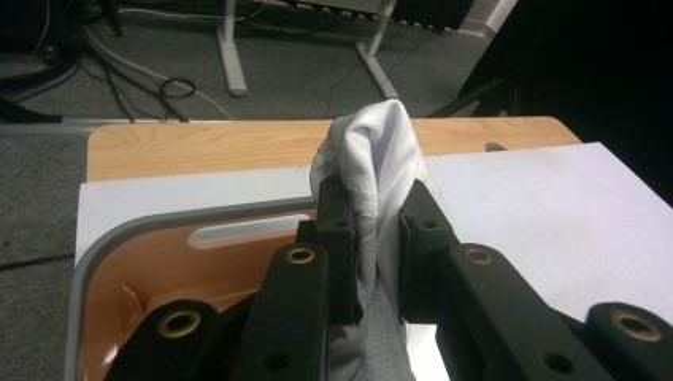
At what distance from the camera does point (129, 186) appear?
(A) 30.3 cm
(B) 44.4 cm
(A)
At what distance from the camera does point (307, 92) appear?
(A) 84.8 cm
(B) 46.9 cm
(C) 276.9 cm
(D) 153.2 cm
(D)
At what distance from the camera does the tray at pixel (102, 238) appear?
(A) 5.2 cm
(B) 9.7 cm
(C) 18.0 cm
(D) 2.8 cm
(C)
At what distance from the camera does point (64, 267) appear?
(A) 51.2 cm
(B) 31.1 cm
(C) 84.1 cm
(C)
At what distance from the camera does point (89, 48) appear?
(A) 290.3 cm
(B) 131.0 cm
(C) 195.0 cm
(B)
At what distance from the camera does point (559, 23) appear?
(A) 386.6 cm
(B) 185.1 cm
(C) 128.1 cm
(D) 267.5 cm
(C)
